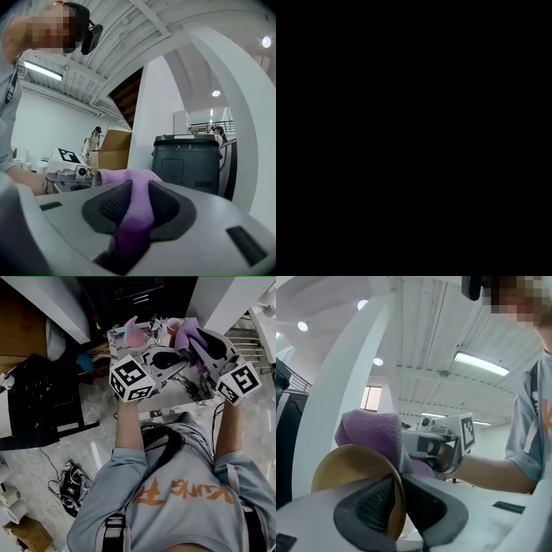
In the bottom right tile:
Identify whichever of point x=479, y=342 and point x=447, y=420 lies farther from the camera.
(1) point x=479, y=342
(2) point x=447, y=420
1
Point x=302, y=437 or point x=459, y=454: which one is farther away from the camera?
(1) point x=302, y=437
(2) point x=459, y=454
1
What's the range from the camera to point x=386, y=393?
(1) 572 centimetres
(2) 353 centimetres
1
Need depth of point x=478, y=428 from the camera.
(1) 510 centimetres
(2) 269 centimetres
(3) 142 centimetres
1
